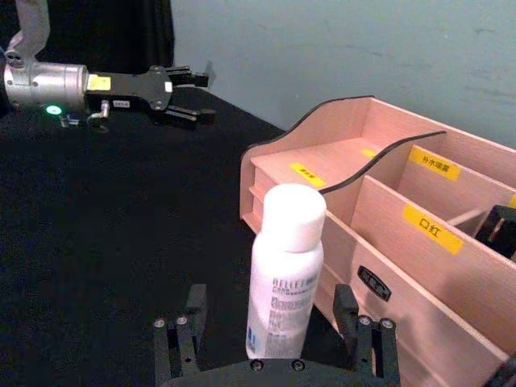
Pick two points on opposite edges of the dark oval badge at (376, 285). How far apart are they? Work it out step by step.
Actual span ≈ 2.9 cm
Edge pixels: (358, 267), (388, 297)
Span in the image = √((388 − 358)² + (297 − 267)²) = 42 px
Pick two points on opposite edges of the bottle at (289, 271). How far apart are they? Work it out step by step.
Actual span ≈ 4.1 cm
Edge pixels: (251, 269), (319, 274)
Span in the image = √((319 − 251)² + (274 − 269)²) = 68 px
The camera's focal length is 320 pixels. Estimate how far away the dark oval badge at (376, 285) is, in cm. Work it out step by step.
Distance from the camera = focal length × actual span ÷ span in the image = 320 × 2.9 ÷ 42 = 22.1 cm
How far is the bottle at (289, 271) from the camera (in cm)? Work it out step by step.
Distance from the camera = focal length × actual span ÷ span in the image = 320 × 4.1 ÷ 68 = 19.3 cm
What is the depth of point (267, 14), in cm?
60.5
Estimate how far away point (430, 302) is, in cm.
19.2
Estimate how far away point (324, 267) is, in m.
0.279
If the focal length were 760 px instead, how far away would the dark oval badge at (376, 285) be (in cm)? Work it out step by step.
Distance from the camera = focal length × actual span ÷ span in the image = 760 × 2.9 ÷ 42 = 52.5 cm
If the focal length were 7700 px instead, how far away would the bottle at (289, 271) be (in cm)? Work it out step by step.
Distance from the camera = focal length × actual span ÷ span in the image = 7700 × 4.1 ÷ 68 = 464.3 cm
